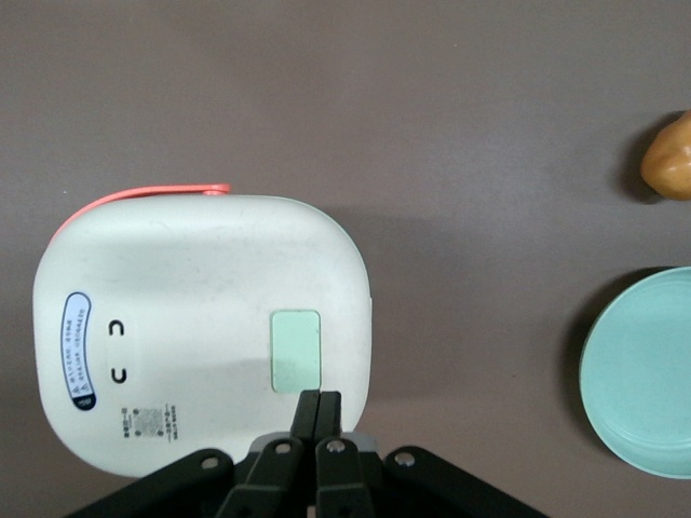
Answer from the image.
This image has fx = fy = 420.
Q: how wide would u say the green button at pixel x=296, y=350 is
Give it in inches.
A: Looks like 1.0 in.
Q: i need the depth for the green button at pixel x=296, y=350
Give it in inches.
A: The depth is 8.6 in.
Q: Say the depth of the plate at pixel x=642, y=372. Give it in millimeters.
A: Depth: 391 mm.
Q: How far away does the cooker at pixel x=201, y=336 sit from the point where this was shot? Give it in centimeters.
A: Looks like 21.6 cm.
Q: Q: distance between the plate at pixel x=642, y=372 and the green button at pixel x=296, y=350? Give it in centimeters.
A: My estimate is 35.7 cm.
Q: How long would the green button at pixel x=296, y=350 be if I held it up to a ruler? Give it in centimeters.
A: 4.5 cm, roughly.
